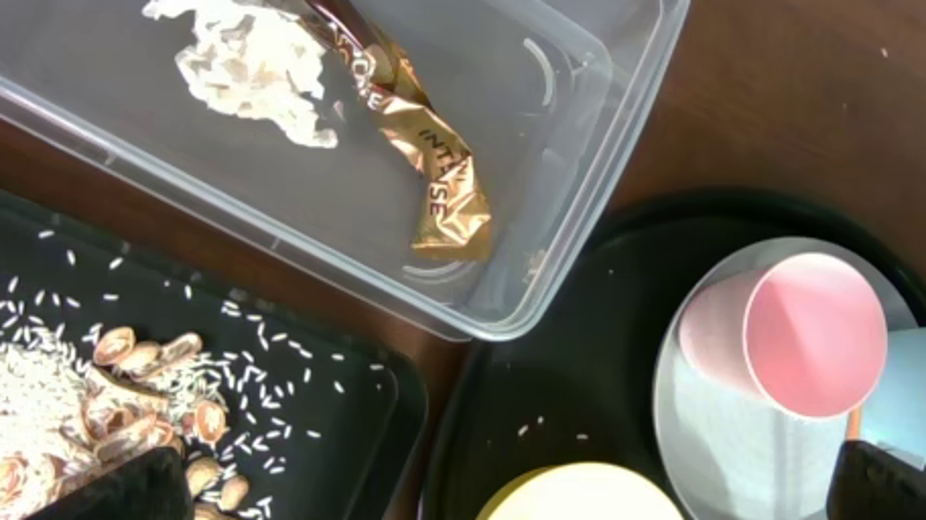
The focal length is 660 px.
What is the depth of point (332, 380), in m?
0.330
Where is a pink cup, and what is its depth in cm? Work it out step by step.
Pixel: (782, 330)
Edge pixels: (759, 398), (818, 253)
Size in pixels = √((818 − 759)² + (398 − 253)²) = 157 px
Real size ≈ 7.5 cm
Depth = focal length × real size / size in pixels = 660 × 7.5 / 157 = 31.5 cm
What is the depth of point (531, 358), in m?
0.357
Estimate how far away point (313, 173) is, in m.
0.337
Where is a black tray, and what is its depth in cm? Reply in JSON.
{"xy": [336, 488], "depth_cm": 32.6}
